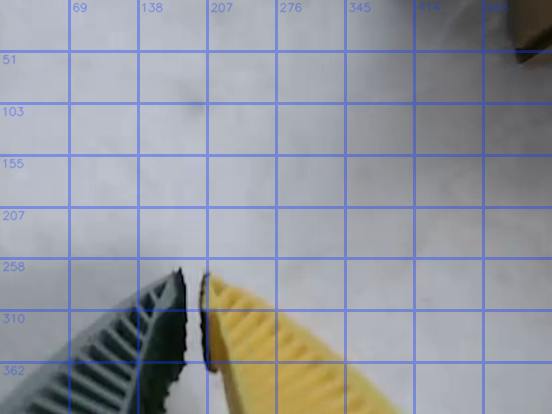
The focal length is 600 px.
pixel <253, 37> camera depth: 16 cm
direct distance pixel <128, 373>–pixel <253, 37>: 9 cm
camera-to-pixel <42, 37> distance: 16 cm
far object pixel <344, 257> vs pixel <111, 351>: pixel <344, 257>
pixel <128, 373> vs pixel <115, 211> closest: pixel <128, 373>
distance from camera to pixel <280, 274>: 15 cm
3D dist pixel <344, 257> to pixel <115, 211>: 6 cm
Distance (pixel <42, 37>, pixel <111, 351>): 9 cm
